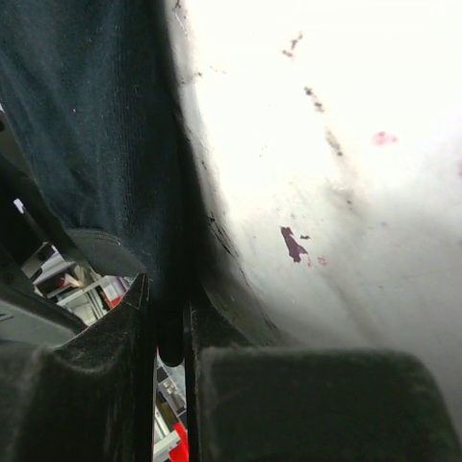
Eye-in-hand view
Operator: The black cloth at (78, 76) sideways from the fingers: how far, in centimetres? Use signs: + is right.
Robot: -1.9
Operator: Guess how far the black cloth at (78, 76) is from the lens. I need it in centimetres.
Robot: 8.7
